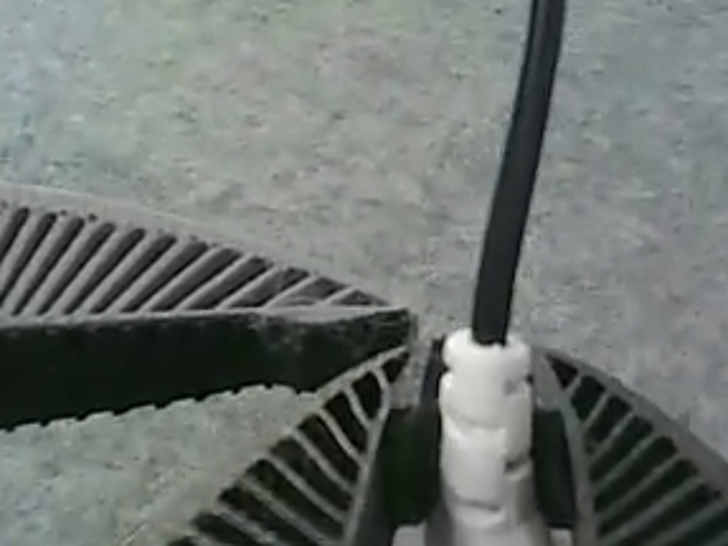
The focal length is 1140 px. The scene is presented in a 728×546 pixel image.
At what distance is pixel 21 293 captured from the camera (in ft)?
0.456

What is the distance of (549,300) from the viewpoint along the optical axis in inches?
15.61

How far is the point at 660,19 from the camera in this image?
1.625ft

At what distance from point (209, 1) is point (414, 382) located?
1.484 ft

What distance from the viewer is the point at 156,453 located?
38.2 cm

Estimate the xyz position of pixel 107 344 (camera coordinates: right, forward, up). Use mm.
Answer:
(-28, 138, -8)

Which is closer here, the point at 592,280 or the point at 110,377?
the point at 110,377

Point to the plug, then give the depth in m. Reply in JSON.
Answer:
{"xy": [485, 514], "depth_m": 0.116}

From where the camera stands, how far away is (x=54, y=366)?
0.462ft

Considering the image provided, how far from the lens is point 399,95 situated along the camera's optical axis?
1.574 feet

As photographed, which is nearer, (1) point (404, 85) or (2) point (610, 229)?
(2) point (610, 229)

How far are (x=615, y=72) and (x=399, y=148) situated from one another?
3.97 inches

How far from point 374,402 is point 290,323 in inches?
0.99

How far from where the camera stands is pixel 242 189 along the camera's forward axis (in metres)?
0.452

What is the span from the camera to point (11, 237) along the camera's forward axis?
0.471 ft

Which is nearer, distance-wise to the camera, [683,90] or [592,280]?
[592,280]

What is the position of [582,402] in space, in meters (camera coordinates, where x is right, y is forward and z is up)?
(0.022, 0.114, -0.013)

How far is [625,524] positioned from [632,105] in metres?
0.384
